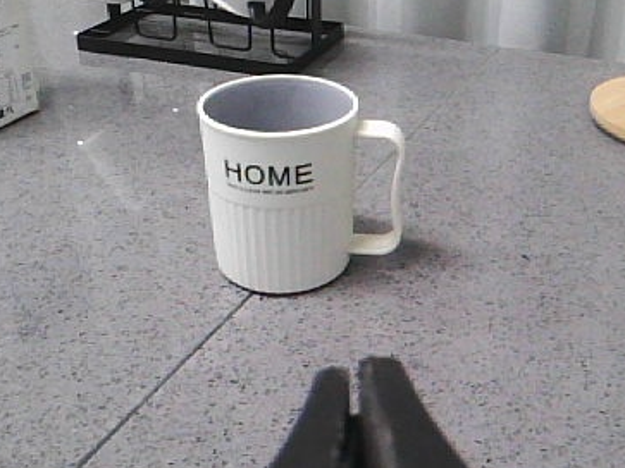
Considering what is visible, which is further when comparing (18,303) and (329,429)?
(18,303)

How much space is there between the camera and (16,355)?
1.381ft

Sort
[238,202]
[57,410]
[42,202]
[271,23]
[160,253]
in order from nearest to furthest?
[57,410], [238,202], [160,253], [42,202], [271,23]

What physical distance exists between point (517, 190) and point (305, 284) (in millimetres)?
180

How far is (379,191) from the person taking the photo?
21.84 inches

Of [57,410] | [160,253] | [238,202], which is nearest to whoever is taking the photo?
[57,410]

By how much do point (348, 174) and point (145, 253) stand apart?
5.36 inches

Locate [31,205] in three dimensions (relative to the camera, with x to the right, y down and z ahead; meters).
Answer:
(-0.178, -0.018, 0.548)

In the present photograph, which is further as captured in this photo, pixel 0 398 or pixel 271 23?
pixel 271 23

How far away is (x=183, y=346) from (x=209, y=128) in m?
0.108

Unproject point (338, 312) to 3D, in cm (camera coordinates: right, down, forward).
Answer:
(1.4, 4.1, 44.3)

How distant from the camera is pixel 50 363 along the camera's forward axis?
1.357 feet

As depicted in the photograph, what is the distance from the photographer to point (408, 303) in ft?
1.468

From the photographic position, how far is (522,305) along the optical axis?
0.443 metres

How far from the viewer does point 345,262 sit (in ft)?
1.541

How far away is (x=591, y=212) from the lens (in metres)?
0.527

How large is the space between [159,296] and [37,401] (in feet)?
0.294

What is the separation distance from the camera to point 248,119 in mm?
461

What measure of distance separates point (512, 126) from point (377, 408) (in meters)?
0.569

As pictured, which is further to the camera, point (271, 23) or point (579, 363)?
point (271, 23)

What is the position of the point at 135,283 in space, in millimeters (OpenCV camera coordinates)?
(-97, 27, 471)

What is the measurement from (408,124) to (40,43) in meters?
0.395

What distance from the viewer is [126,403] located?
15.30 inches
